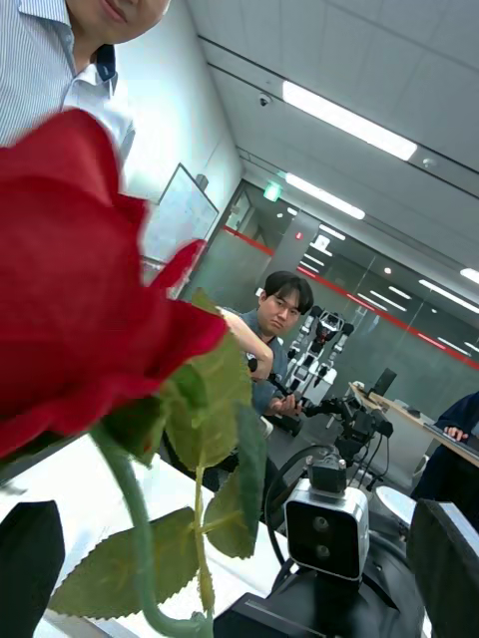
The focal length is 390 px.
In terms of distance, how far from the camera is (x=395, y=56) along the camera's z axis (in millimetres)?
2216

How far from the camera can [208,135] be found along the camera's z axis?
422.5cm

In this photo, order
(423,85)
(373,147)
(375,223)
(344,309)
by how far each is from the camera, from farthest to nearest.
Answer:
(344,309), (375,223), (373,147), (423,85)

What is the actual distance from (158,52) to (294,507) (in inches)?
131.35

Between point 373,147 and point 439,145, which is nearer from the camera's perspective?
point 439,145

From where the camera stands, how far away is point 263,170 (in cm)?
538.2

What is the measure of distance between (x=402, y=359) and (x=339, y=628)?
19.936 feet

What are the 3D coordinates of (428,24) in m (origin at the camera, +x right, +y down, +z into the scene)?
(0.943, -1.460, 1.911)

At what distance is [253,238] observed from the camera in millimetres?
6064

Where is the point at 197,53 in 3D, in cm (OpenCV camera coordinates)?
(-33.5, -222.0, 322.4)

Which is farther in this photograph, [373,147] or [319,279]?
[319,279]

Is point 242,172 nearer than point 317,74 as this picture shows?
No

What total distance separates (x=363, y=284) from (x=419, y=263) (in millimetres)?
818

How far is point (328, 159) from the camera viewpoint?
4.038 m

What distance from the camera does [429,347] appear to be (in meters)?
5.747

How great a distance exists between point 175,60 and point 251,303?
140.90 inches

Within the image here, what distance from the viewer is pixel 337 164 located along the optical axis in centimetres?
405.4

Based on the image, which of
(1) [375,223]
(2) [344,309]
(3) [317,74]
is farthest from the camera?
(2) [344,309]

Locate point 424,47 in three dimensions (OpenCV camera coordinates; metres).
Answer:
(0.994, -1.449, 2.054)

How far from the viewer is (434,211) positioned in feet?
12.720

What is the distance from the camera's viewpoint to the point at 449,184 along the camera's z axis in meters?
3.267

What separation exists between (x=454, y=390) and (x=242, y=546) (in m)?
6.520

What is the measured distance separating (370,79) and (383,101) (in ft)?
0.679
